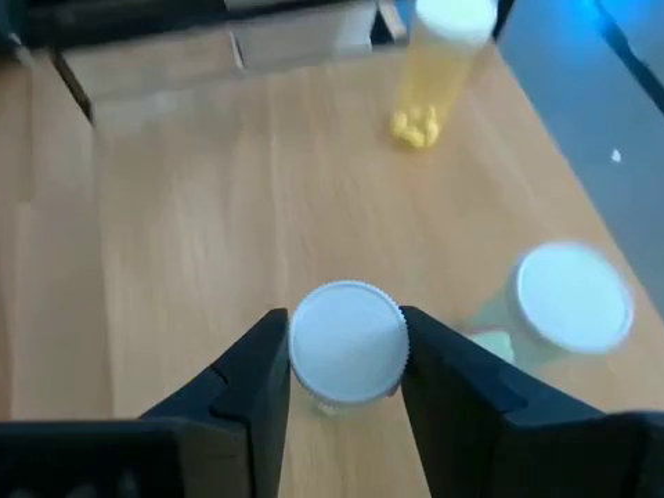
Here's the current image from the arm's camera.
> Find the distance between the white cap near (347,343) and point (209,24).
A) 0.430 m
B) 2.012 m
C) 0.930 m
A) 0.430 m
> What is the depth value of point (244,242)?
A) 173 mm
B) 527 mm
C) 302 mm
A) 173 mm
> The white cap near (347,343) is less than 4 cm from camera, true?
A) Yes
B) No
B) No
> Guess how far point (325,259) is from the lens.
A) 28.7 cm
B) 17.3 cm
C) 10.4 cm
B) 17.3 cm
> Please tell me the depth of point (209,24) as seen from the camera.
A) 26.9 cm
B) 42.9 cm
B) 42.9 cm
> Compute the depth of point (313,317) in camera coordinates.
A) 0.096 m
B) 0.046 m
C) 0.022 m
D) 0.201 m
A) 0.096 m
